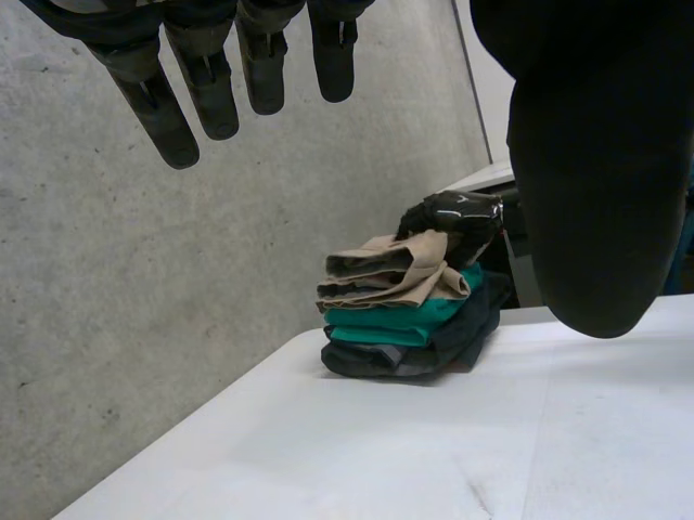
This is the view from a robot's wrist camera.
Can you tell how far pixel x=532, y=378 is from the camera in inches? Answer in a sentence. -> The camera is 19.7in from pixel x=532, y=378.
Now determine: the beige cloth seen at x=396, y=272 or pixel x=467, y=113, which is farther from the camera? Answer in a sentence. -> Pixel x=467, y=113 is the more distant one.
The beige cloth seen at x=396, y=272 from pixel x=80, y=295, distance in inches? Tell me briefly. -> Looks like 17.4in.
Pixel x=337, y=129 — depth in inches? Tell me briefly. -> Roughly 48.0in.
